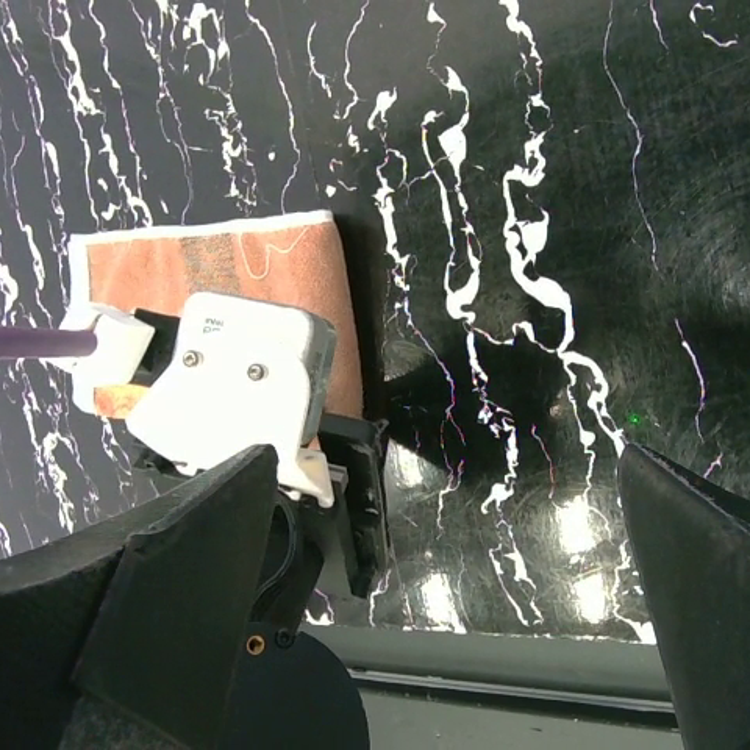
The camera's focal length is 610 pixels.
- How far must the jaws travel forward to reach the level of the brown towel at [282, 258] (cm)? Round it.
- 18cm.
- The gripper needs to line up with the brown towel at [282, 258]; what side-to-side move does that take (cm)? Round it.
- 9cm left.
